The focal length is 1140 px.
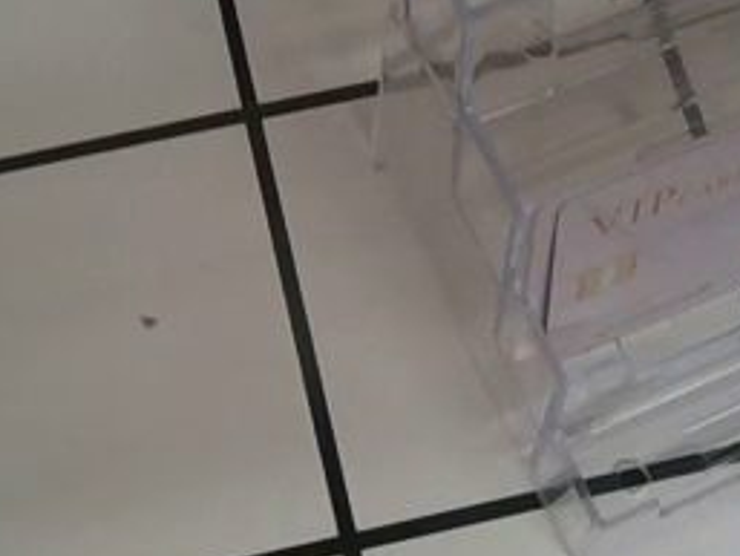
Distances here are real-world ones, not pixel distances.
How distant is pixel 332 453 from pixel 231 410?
0.077ft

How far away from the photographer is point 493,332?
25.1 centimetres

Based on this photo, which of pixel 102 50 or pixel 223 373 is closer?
pixel 223 373

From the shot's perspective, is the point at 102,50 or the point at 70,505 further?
the point at 102,50

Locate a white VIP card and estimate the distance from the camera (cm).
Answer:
[732, 229], 20.9 cm

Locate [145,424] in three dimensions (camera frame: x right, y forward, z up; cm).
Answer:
(-4.8, 24.2, -3.2)

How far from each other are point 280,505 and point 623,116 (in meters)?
0.12

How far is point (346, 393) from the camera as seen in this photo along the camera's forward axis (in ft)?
0.81

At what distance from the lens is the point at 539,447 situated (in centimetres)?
24.2

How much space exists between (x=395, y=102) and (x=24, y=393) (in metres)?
0.11

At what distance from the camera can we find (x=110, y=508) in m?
0.24

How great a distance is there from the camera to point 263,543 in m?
0.24

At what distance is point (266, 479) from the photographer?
240 mm

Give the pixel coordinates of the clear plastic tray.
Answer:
(465, 67)

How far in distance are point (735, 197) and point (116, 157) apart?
0.447 feet

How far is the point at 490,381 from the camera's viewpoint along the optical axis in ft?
0.81

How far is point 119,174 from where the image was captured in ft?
0.85

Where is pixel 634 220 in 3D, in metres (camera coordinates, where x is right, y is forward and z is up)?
(0.044, 0.192, 0.010)
